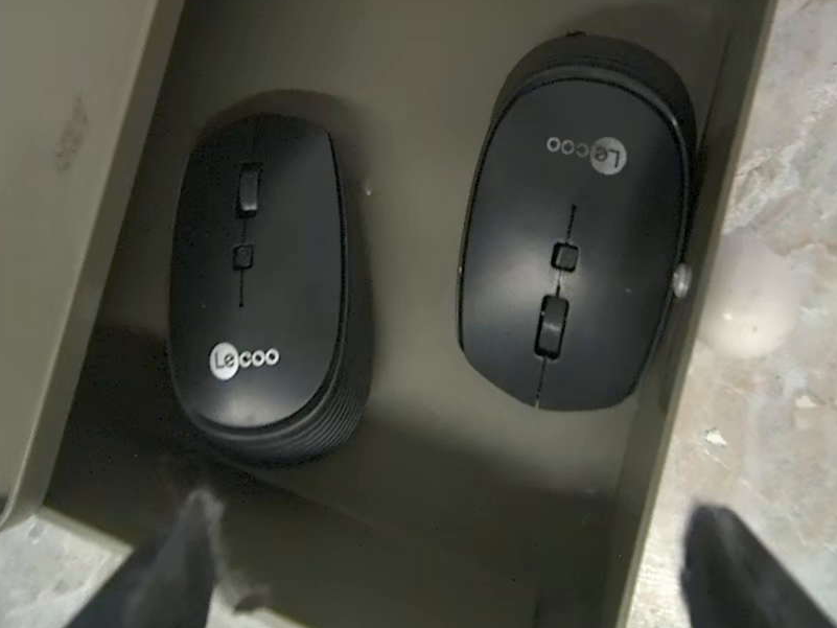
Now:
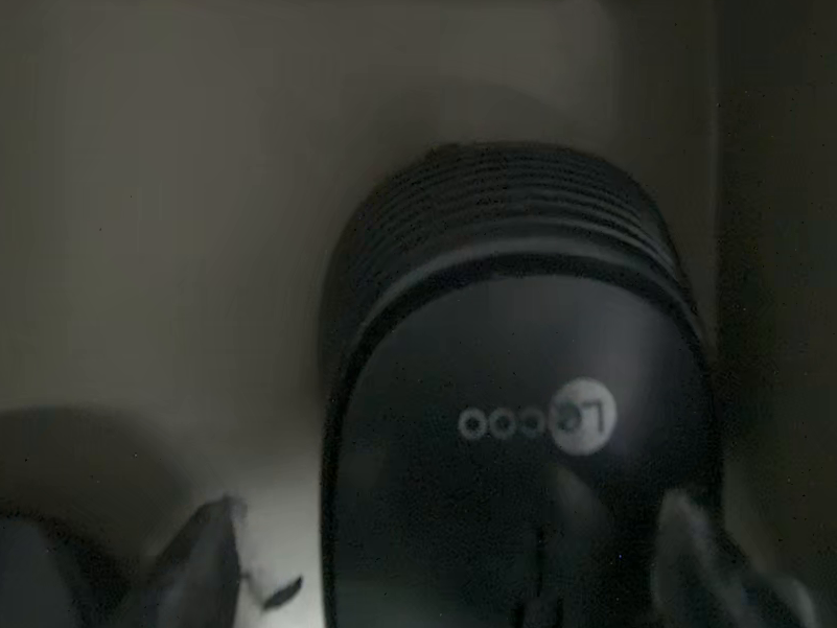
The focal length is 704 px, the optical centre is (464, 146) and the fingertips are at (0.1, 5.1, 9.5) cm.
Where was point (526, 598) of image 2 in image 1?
[560, 241]
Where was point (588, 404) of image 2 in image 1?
[612, 151]
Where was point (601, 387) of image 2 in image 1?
[621, 144]
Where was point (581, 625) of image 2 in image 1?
[586, 269]
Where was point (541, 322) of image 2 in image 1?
[600, 107]
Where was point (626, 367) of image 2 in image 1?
[637, 141]
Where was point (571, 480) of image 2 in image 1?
[596, 188]
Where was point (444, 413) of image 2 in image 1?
[543, 135]
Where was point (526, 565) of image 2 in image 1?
[563, 222]
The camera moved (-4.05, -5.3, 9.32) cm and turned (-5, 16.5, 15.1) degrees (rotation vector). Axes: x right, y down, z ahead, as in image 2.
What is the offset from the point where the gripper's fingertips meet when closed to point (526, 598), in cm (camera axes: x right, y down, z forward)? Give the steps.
Same point in image 1: (560, 241)
Lens distortion: small
With the camera's turn undone = (560, 241) rotated by (5, -16.5, -15.1) degrees = (371, 178)
Parallax in y = 178 − 598 = -420 px
Pixels from centre = 178 − 146 = 32 px
Depth = (focal length × move down − pixels from centre × move ahead) / parallax = (704 × (-5.3) − 32 × 9.32) / (-420) = (-3731.2 − 298.24) / (-420) = -4029.44 / (-420) = 9.6 cm
Right of the camera ≈ 0.9 cm
Down from the camera ≈ 5.8 cm
Offset = (right, down, depth) − fingertips = (0.9, 5.8, 9.6) − (0.1, 5.1, 9.5) = (0.8, 0.7, 0.1) cm
Between the fingers? yes
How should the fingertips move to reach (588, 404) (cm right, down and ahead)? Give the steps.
Same point in image 1: (612, 151)
Lens distortion: small
With the camera's turn undone = (612, 151) rotated by (5, -16.5, -15.1) degrees = (398, 78)
Parallax in y = 78 − 404 = -326 px
Pixels from centre = 78 − 146 = -68 px
Depth = (focal length × move down − pixels from centre × move ahead) / parallax = (704 × (-5.3) − (-68) × 9.32) / (-326) = (-3731.2 − (-633.76)) / (-326) = -3097.44 / (-326) = 9.5 cm
Right of the camera ≈ 1.7 cm
Down from the camera ≈ 3.3 cm
Offset = (right, down, depth) − fingertips = (1.7, 3.3, 9.5) − (0.1, 5.1, 9.5) = (1.6, -1.8, 0.0) cm
Between the fingers? maybe
